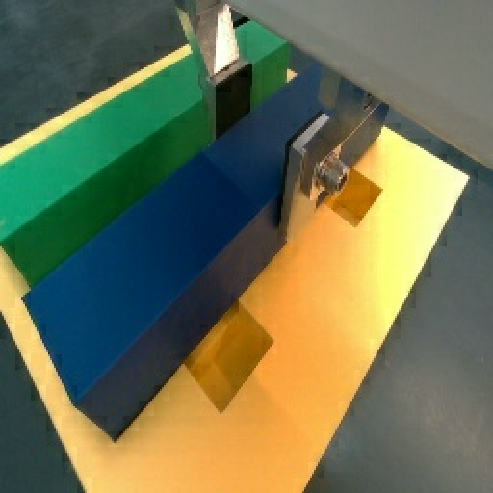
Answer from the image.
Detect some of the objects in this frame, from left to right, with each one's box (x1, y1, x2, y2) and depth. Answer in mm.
1. yellow board: [0, 129, 466, 493], 143 mm
2. green rectangular block: [0, 23, 289, 287], 137 mm
3. yellow board: [0, 46, 191, 166], 211 mm

